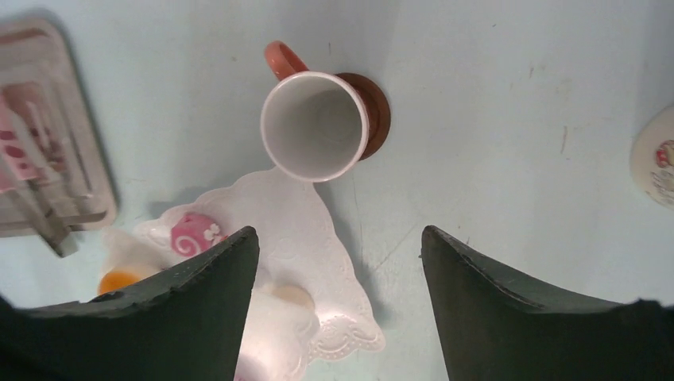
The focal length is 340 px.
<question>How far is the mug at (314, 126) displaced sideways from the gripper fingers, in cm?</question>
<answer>That's 2.5 cm to the left.</answer>
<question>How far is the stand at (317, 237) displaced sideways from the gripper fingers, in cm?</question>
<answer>That's 2.5 cm to the left.</answer>
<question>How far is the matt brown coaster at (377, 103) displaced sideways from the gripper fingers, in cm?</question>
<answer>That's 3.8 cm to the right.</answer>
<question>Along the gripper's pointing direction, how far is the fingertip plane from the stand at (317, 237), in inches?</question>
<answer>About 4.9 in along the axis.</answer>
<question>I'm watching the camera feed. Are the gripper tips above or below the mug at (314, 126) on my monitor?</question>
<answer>In the image, the gripper tips are below the mug at (314, 126).</answer>
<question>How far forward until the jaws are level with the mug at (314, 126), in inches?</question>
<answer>Approx. 7.4 in.</answer>
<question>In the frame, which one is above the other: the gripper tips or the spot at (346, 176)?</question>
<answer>In the frame, the spot at (346, 176) is above the gripper tips.</answer>
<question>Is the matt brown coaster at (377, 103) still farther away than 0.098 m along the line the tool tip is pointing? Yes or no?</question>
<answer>Yes</answer>
